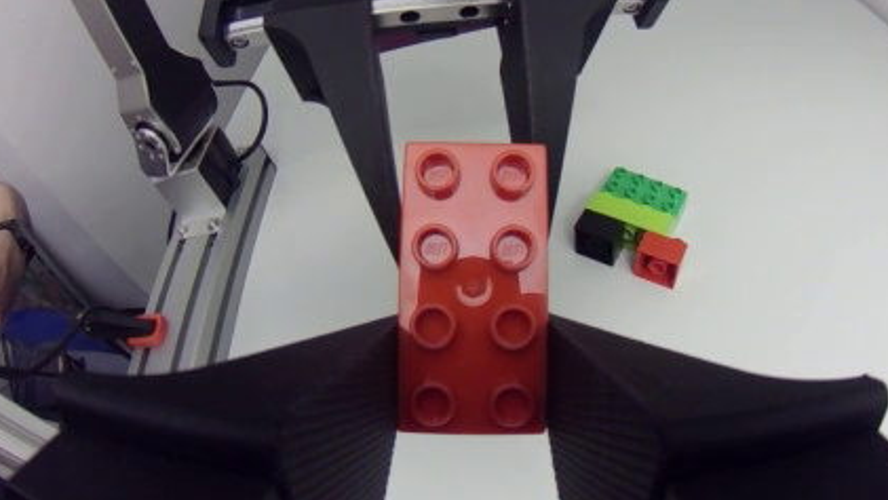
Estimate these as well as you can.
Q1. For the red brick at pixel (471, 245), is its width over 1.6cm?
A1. Yes

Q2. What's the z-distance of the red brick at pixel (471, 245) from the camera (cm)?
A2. 10cm

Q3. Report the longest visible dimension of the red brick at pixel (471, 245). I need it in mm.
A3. 61mm

